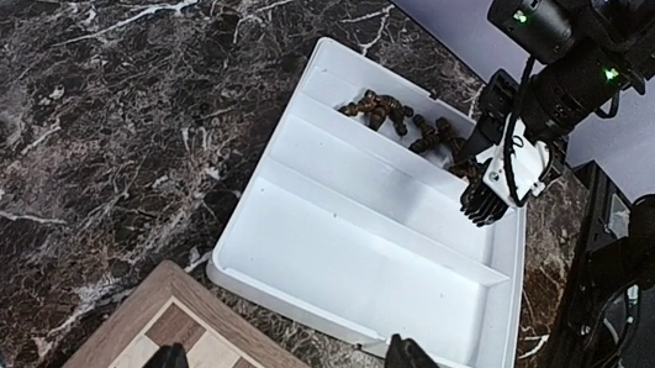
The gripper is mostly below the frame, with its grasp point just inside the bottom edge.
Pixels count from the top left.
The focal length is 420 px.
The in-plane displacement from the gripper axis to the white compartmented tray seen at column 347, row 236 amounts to 2.2 in to the right and 5.4 in down.
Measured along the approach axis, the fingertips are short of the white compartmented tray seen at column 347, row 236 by 9.2 in.
